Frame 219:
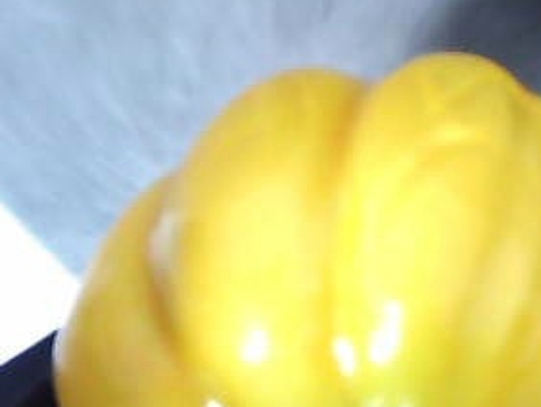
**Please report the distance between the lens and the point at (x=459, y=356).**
Depth: 7.3 centimetres.

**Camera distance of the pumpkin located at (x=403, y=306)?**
Depth: 7.4 centimetres.

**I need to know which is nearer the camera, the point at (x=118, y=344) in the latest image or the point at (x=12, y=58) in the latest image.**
That would be the point at (x=118, y=344) in the latest image.

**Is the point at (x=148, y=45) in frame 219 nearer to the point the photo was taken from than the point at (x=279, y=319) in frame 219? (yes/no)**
No

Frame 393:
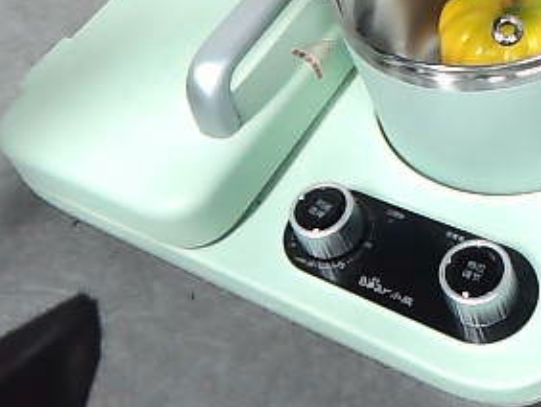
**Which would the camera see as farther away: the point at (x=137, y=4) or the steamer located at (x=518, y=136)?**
The point at (x=137, y=4) lies farther out.

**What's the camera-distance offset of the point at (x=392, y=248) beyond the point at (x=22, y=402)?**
Approximately 30.4 centimetres.

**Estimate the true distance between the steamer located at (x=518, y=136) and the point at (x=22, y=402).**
They're about 30.3 centimetres apart.

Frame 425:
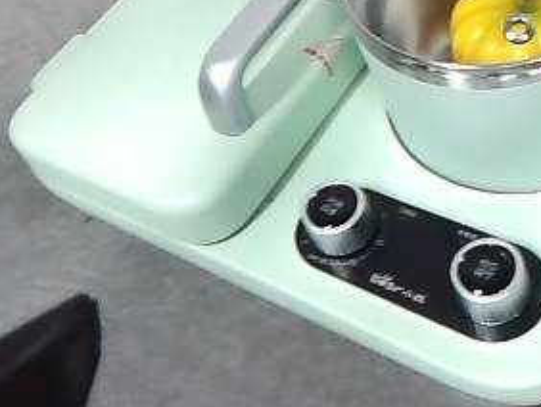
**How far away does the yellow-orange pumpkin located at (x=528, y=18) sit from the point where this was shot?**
Maybe 34.7 centimetres.

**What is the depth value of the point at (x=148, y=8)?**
Looks like 53.7 centimetres.

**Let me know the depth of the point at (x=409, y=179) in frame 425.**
Around 43.8 centimetres.

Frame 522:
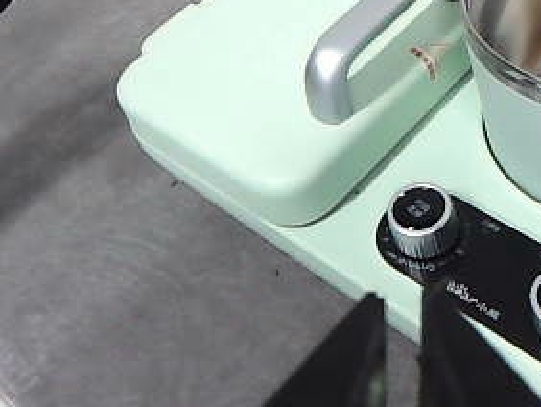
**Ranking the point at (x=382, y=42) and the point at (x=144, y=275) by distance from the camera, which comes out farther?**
The farther one is the point at (x=144, y=275).

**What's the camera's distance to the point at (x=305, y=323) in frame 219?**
It's about 7.6 centimetres away.

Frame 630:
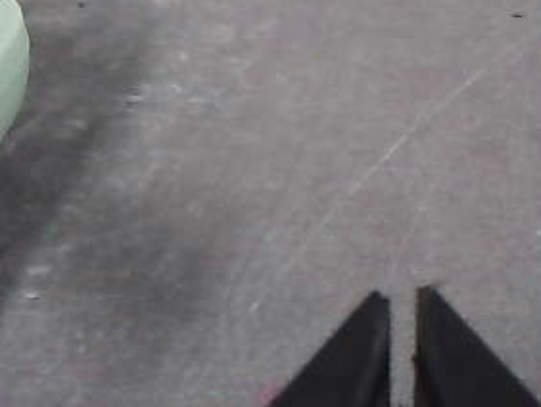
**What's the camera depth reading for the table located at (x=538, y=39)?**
40.7 centimetres.

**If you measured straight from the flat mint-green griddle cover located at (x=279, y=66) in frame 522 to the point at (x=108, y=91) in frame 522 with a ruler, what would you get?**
Best guess: 21.2 centimetres.

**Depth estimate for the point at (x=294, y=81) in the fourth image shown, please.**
The camera is 47.3 centimetres from the point at (x=294, y=81) in the fourth image shown.

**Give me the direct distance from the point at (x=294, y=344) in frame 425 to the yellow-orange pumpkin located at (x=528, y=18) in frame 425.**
It comes to 21.9 centimetres.

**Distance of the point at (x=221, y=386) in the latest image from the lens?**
Its depth is about 26.4 centimetres.

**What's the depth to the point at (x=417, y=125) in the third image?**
About 40.7 centimetres.

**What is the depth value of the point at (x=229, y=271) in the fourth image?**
52.3 centimetres, roughly.

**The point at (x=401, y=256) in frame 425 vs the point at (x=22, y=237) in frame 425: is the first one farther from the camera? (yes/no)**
No

